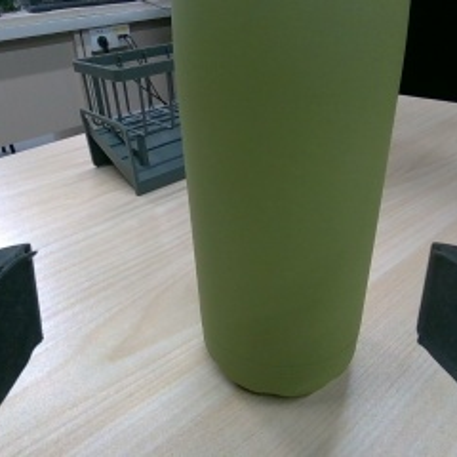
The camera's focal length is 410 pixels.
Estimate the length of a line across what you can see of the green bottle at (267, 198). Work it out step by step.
Real span ≈ 6.2 cm
Endpoints: (191, 198), (379, 198)
Span in pixels = 379 - 191 = 188 px
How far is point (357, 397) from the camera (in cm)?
17.3
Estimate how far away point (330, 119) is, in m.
0.112
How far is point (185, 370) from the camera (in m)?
0.193
